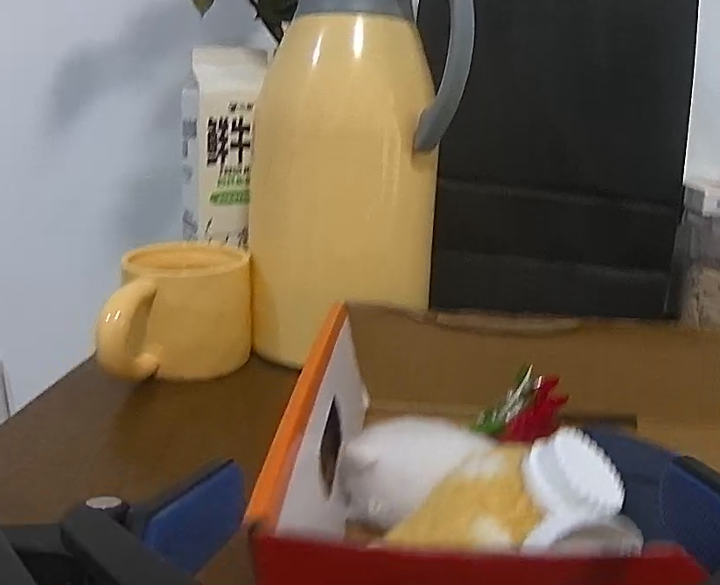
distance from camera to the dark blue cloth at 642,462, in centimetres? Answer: 26.9 centimetres
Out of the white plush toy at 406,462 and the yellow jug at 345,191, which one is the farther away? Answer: The yellow jug
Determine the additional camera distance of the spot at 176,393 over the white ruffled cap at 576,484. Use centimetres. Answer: 20.8 centimetres
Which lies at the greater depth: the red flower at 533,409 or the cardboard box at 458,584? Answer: The red flower
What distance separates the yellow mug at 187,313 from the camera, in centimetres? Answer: 42.8 centimetres
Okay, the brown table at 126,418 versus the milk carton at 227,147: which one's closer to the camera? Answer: The brown table
